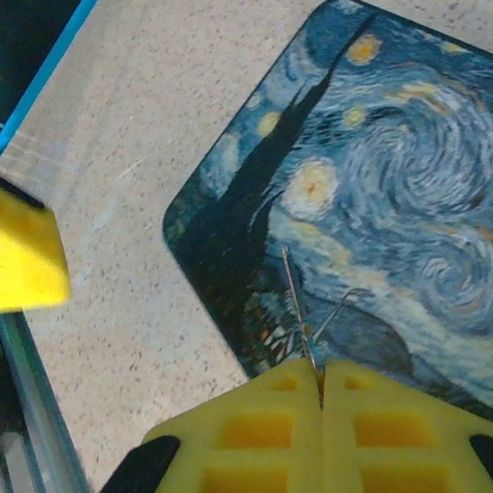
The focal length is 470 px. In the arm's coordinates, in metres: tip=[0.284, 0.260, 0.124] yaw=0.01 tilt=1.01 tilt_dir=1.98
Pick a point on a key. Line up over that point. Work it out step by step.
Key: pixel (296, 302)
Spot straight below the gripper: (402, 395)
Gap right in the picture ~ -0.034 m
Gap up in the picture ~ 0.030 m
Picture right, in the arm's axes = (cos(yaw), sin(yaw)) = (cos(0.01), sin(0.01)) = (1.000, 0.010)
Picture up, in the arm's axes = (-sin(yaw), cos(yaw)) = (-0.010, 1.000)
Move = gap right * picture right + gap up * picture up = -0.034 * (1.000, 0.010) + 0.030 * (-0.010, 1.000) = (-0.034, 0.030) m
New position = tip + move = (0.284, 0.260) + (-0.034, 0.030) = (0.250, 0.290) m
Length of the move = sqrt((-0.034)**2 + 0.030**2) = 0.045 m
Lined up before the move (within 0.02 m)? 0.045 >= 0.02, so no
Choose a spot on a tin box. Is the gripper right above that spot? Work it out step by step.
Tin box: pixel (457, 207)
Spot straight below the gripper: (402, 395)
Gap right in the picture ~ 0.022 m
Gap up in the picture ~ 0.049 m
Picture right, in the arm's axes = (cos(yaw), sin(yaw)) = (cos(0.01), sin(0.01)) = (1.000, 0.010)
Picture up, in the arm's axes = (-sin(yaw), cos(yaw)) = (-0.010, 1.000)
Move = gap right * picture right + gap up * picture up = 0.022 * (1.000, 0.010) + 0.049 * (-0.010, 1.000) = (0.022, 0.049) m
New position = tip + move = (0.284, 0.260) + (0.022, 0.049) = (0.306, 0.309) m
Length of the move = sqrt(0.022**2 + 0.049**2) = 0.054 m
Lined up (within 0.02 m)? 0.054 >= 0.02, so no
